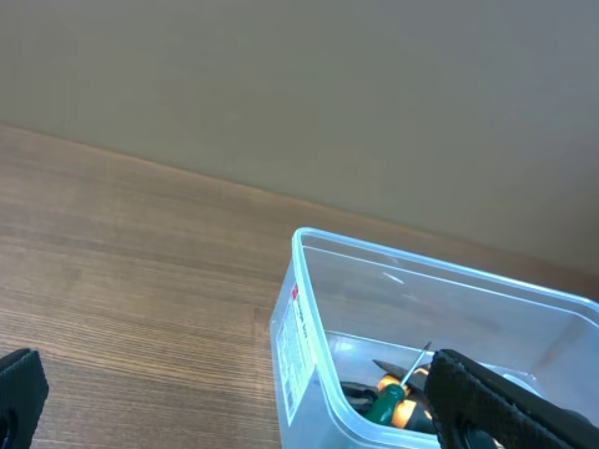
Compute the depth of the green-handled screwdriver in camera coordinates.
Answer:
29.7 cm
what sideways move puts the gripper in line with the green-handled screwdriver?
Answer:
Right 10.6 cm
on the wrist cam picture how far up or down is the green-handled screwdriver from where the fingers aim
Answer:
Down 17.9 cm
